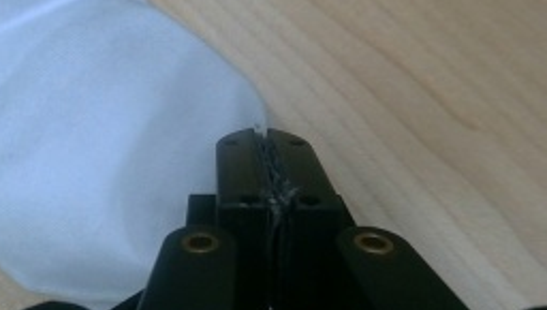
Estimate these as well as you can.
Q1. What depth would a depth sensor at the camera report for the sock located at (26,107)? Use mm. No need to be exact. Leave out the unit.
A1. 134

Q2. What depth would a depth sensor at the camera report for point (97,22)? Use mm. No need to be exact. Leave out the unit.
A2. 151

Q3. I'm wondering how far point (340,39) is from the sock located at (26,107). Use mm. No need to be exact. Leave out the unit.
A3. 109

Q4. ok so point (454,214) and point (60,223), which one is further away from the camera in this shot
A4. point (454,214)

